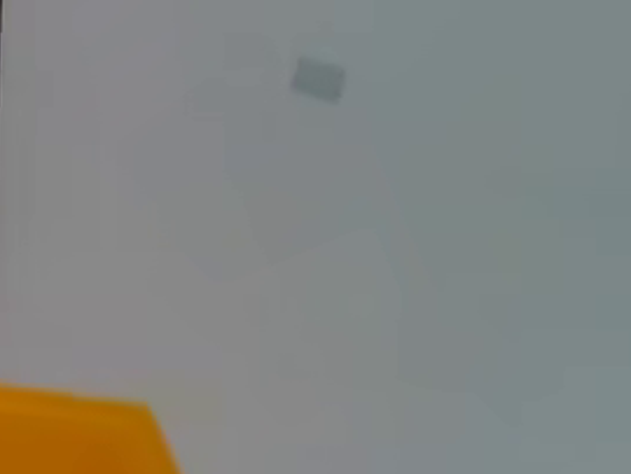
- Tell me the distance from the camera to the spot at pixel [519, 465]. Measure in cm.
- 78.8 centimetres
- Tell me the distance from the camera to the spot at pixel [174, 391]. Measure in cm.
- 83.3 centimetres
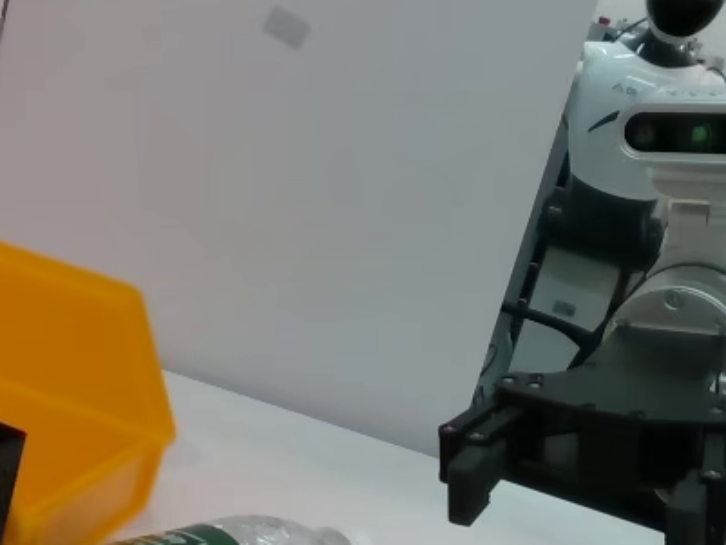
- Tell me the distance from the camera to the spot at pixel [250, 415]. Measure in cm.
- 75.0 centimetres
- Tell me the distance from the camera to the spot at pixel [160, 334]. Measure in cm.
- 80.6 centimetres
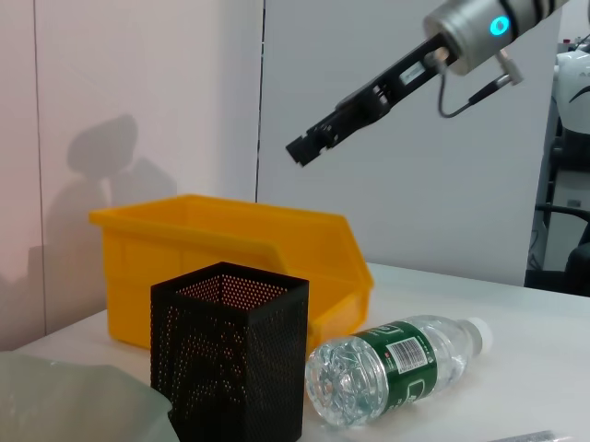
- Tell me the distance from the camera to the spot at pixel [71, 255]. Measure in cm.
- 56.2 centimetres
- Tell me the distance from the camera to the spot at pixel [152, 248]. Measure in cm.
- 46.1 centimetres
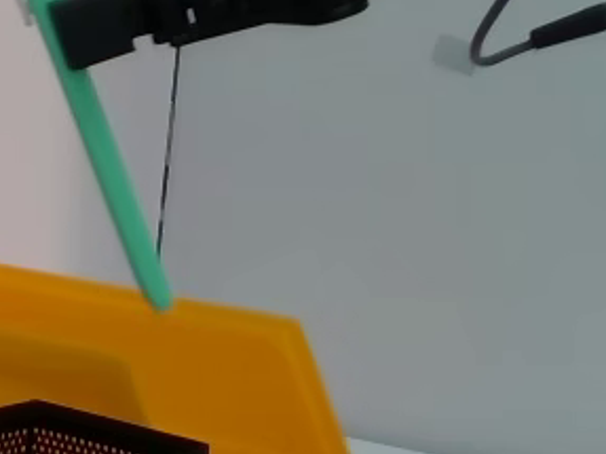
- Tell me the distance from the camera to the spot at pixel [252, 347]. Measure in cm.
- 56.5 centimetres
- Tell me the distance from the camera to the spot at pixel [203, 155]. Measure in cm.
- 88.6 centimetres
